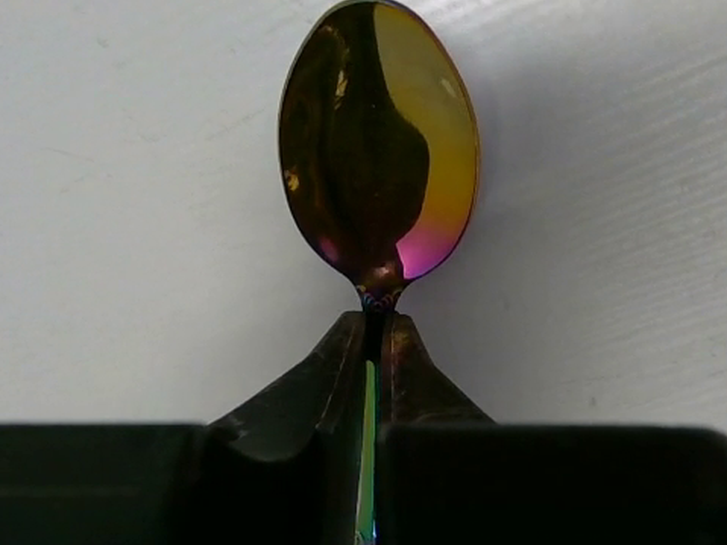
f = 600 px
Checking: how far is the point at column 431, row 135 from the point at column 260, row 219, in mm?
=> About 64 millimeters.
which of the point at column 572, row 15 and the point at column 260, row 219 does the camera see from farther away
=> The point at column 260, row 219.
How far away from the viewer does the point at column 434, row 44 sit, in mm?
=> About 109 millimeters.
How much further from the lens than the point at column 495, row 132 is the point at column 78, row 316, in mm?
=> About 45 millimeters.
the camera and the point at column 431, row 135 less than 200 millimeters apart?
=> Yes.
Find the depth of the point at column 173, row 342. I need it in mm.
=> About 183 millimeters.
